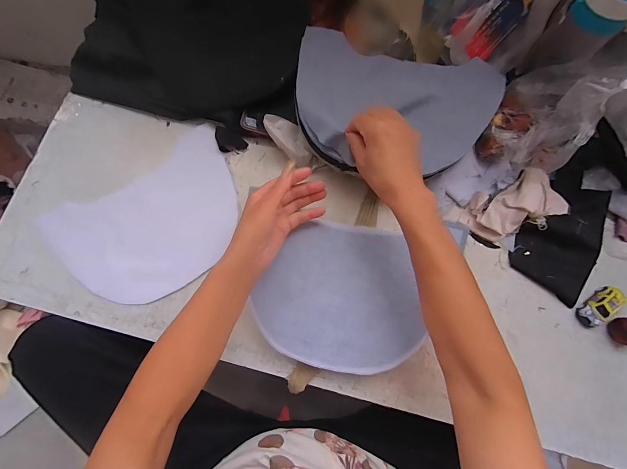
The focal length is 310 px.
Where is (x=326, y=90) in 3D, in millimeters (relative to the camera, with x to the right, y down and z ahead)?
(19, -199, 427)

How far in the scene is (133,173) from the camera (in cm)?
46.6

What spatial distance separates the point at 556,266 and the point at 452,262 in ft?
0.811

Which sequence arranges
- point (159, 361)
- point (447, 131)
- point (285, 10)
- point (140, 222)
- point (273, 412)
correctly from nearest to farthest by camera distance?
1. point (159, 361)
2. point (447, 131)
3. point (140, 222)
4. point (285, 10)
5. point (273, 412)

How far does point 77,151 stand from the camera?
1.586ft

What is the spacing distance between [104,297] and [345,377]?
0.345m

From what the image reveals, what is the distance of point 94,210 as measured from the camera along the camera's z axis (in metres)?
0.455

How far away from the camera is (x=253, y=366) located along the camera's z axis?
406mm

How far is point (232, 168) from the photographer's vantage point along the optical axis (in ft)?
1.554

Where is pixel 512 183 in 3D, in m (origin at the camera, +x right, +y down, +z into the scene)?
(0.284, -0.073, 0.442)

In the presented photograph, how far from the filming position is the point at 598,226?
450mm

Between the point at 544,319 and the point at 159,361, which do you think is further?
the point at 544,319

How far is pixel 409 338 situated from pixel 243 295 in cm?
20.9

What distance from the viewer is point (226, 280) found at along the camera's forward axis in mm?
318

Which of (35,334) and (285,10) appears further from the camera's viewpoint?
(285,10)

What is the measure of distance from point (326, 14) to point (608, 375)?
2.231 feet

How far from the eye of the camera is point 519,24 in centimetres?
47.2

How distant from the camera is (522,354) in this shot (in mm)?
418

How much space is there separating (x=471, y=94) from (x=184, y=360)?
482mm

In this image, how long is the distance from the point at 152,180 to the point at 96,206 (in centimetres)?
9.0

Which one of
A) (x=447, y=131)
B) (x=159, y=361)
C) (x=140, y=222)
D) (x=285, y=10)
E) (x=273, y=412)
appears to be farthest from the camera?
(x=273, y=412)

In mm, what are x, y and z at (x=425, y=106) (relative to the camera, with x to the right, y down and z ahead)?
(148, -169, 409)

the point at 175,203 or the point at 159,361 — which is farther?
the point at 175,203
